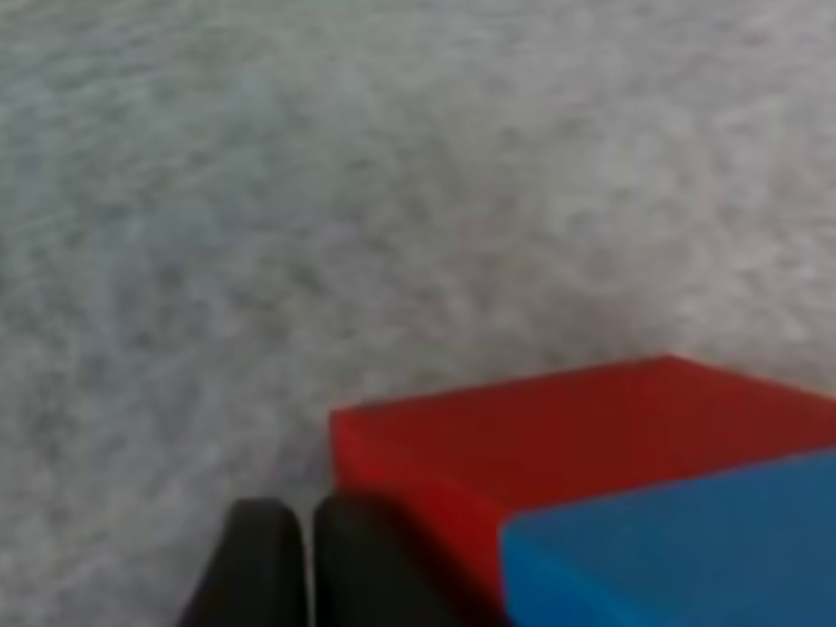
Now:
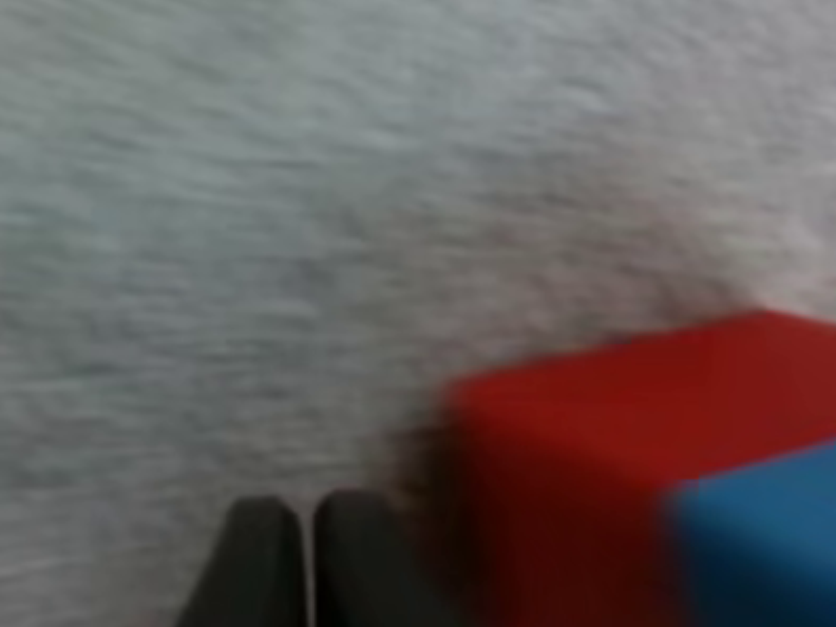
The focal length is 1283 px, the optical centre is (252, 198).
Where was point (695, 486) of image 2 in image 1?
on the gripper
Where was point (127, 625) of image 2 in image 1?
out of view
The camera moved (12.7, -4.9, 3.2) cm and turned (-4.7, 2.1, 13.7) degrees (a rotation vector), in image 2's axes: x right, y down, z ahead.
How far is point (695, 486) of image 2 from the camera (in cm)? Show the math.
Match in image 1: it moves with the camera, so can't triangulate
Depth by eye: about 9.0 cm
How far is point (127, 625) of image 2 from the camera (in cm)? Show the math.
Match in image 1: out of view, so can't triangulate
Depth by eye: about 12.6 cm
